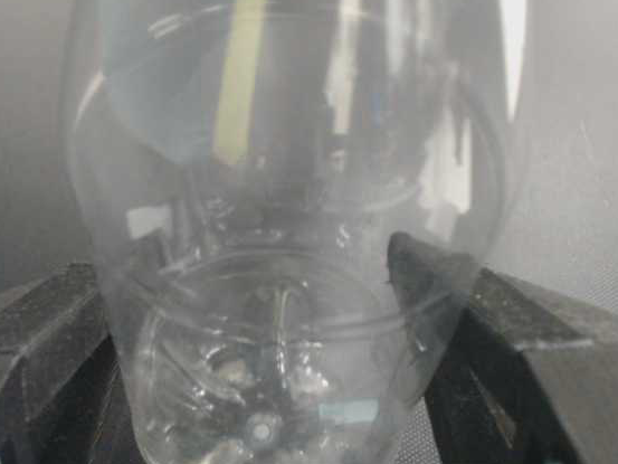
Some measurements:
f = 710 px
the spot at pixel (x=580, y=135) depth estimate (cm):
26.0
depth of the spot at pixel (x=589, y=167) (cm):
25.1
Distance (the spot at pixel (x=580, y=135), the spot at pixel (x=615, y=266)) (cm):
5.5
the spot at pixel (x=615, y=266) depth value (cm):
23.0
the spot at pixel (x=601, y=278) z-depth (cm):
22.9
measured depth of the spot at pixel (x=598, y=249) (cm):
23.4
